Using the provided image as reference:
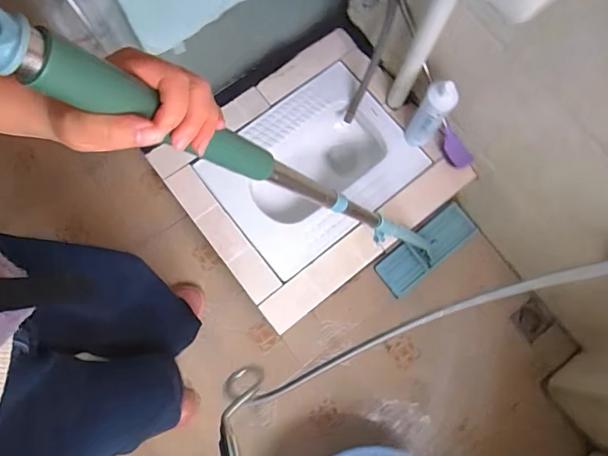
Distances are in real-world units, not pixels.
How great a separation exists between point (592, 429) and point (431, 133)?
3.015 feet

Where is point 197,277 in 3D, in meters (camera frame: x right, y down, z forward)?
(-0.322, 0.151, 1.275)

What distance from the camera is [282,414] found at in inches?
47.75

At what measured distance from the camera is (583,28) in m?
0.756

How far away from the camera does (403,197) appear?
117.2 centimetres

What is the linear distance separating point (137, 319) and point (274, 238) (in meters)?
0.419

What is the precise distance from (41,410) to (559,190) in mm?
1161

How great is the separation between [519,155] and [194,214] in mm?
862

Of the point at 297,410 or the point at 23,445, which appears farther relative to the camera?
the point at 297,410

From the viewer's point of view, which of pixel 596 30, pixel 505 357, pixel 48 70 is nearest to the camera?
pixel 48 70

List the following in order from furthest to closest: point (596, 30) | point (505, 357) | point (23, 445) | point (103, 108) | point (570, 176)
point (505, 357) > point (570, 176) > point (596, 30) > point (23, 445) > point (103, 108)

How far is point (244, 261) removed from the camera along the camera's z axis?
114.2 centimetres

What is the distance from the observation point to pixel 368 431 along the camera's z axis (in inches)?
48.42

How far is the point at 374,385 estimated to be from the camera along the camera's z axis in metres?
1.291

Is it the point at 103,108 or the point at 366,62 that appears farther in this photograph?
the point at 366,62

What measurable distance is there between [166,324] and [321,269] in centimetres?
41.7

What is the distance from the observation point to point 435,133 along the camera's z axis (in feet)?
3.786

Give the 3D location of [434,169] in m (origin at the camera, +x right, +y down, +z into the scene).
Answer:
(0.369, -0.165, 1.201)

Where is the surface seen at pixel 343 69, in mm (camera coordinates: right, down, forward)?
(116, -465, 1244)

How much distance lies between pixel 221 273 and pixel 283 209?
287mm

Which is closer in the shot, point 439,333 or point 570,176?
point 570,176

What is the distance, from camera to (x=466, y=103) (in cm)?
103.4

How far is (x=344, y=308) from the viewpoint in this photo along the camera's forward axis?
4.243 ft
